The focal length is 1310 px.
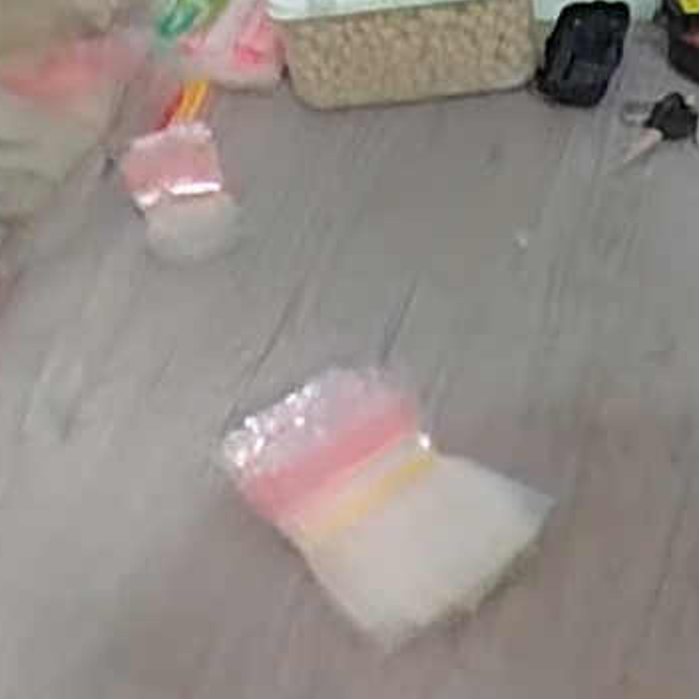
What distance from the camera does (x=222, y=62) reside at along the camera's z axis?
3.466 feet

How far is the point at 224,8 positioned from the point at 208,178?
22.0 cm

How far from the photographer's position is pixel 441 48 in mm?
942

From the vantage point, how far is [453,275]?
86.1 centimetres

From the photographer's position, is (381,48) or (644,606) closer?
(644,606)

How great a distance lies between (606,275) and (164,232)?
0.30 m

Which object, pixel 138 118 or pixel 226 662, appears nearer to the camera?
pixel 226 662

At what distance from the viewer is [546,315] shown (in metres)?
0.78

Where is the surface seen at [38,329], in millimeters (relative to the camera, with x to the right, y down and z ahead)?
(-206, -13, 873)

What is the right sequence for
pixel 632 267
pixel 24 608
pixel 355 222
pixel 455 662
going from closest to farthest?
pixel 455 662 < pixel 24 608 < pixel 632 267 < pixel 355 222

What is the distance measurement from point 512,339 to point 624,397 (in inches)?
2.99

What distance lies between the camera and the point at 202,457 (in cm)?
73.3

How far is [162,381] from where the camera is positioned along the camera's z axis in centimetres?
79.7

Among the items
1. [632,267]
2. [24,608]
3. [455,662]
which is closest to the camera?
[455,662]

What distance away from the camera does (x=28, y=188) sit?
2.947 feet

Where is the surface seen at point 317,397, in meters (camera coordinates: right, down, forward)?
(-0.017, 0.025, 0.693)

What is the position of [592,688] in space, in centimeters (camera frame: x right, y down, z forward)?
(11.1, 15.5, 59.8)

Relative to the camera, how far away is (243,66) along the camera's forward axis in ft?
3.44

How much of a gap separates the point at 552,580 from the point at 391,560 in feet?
0.26

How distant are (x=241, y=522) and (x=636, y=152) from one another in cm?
38.0

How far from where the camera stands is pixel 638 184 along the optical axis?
842 mm

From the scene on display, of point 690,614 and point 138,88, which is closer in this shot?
point 690,614

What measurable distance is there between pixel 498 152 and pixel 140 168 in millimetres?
253
